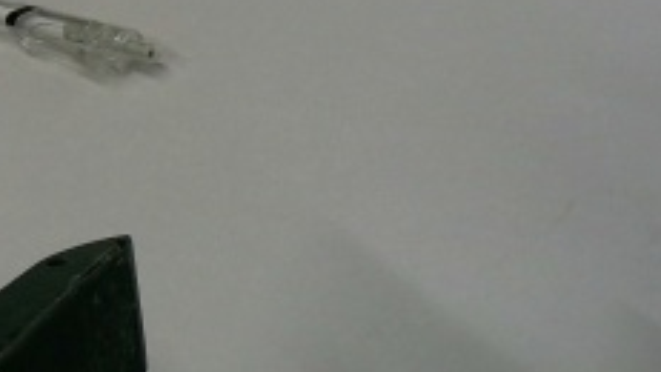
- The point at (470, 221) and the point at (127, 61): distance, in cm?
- Looks like 12.7 centimeters.
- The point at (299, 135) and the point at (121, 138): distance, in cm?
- Looks like 5.5 centimeters.
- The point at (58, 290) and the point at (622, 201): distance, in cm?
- Looks like 11.0 centimeters.
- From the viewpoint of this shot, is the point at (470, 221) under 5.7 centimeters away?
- No.
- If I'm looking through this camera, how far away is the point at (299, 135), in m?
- Around 0.167 meters.
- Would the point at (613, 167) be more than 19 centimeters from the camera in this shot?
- No.
